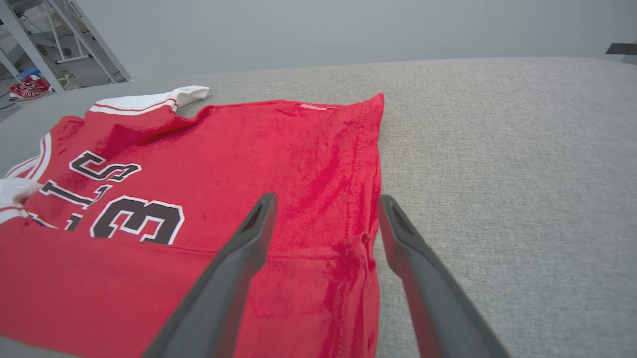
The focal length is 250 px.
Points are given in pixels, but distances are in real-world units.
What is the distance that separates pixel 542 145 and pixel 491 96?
7.4cm

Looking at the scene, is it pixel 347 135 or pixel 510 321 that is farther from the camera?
pixel 347 135

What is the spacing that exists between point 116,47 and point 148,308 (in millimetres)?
795

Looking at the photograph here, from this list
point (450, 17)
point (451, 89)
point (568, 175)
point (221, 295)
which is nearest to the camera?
point (221, 295)

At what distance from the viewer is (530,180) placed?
0.170 m

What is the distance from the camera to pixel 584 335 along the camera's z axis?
11.3cm

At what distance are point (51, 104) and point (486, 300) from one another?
664 mm

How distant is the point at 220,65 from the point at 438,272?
683mm

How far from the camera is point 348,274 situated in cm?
14.2

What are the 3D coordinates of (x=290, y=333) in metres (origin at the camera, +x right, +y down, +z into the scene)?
(-0.015, 0.084, 0.130)

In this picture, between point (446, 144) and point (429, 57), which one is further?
point (429, 57)

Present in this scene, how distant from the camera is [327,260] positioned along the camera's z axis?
15.0 centimetres

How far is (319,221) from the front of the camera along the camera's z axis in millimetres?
168

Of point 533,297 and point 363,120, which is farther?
point 363,120

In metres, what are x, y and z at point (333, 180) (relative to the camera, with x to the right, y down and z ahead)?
(0.012, 0.002, 0.185)

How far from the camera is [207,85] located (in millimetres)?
343

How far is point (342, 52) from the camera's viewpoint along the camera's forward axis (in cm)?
51.7

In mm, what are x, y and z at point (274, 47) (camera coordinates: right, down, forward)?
(-95, -290, 542)

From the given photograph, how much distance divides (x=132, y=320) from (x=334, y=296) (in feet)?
0.416

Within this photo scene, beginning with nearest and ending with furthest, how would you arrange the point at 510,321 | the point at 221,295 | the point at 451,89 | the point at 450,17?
the point at 221,295, the point at 510,321, the point at 451,89, the point at 450,17

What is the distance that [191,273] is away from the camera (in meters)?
0.158

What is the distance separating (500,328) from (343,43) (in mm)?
524

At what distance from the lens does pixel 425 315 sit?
6.3cm
